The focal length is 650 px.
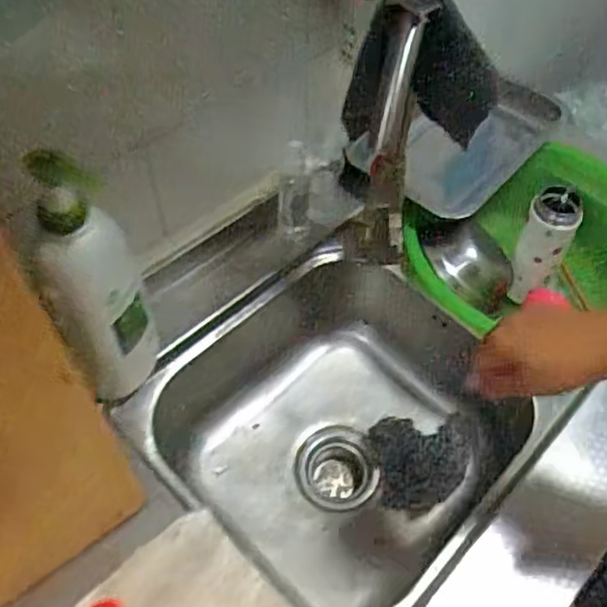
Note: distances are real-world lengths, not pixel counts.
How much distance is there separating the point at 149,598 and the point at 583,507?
40.6cm

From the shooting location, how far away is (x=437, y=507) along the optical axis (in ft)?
2.605

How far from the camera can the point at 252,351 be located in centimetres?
90.6

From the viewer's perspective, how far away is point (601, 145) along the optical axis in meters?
0.932

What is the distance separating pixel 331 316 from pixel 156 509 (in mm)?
362

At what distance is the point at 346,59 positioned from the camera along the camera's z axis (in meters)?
0.699

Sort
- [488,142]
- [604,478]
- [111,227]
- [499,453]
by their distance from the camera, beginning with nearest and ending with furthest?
[111,227] → [604,478] → [499,453] → [488,142]

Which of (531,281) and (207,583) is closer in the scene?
(207,583)

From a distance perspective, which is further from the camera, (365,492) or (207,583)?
(365,492)

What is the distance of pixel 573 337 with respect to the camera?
1.558 feet

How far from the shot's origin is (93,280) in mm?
564

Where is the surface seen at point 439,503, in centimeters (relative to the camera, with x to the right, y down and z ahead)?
(16.6, 24.1, 79.4)

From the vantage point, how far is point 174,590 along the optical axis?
583mm

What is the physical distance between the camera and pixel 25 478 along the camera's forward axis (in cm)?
57.4

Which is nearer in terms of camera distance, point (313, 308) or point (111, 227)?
point (111, 227)

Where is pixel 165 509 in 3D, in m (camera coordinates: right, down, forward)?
(-0.124, 0.186, 0.625)

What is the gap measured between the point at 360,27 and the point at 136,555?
543 mm

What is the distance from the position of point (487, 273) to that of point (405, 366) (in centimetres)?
16.8

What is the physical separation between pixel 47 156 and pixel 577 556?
586 millimetres

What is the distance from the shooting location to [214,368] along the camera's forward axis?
0.909 m

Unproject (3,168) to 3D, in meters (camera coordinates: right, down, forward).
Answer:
(-0.208, -0.095, 0.466)

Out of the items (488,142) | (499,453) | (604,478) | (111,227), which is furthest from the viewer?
(488,142)

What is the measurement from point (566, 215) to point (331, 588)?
51.0 cm
